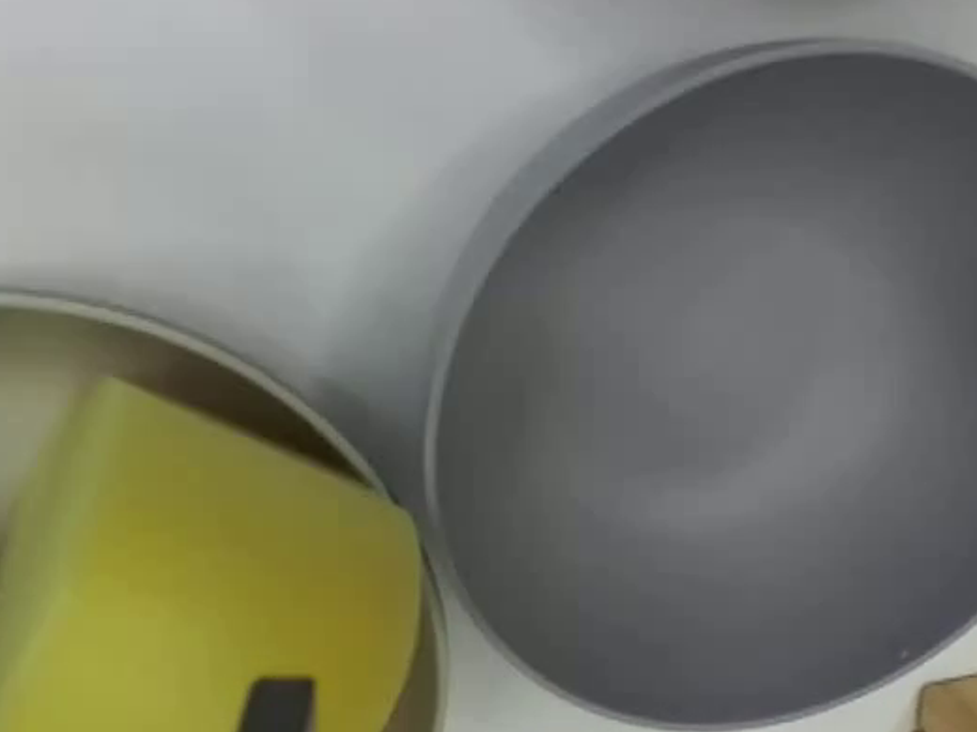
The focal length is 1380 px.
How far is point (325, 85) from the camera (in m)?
0.329
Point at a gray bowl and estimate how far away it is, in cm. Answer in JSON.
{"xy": [791, 306], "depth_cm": 37.7}
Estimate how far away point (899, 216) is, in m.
0.354
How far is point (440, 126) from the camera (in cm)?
33.8
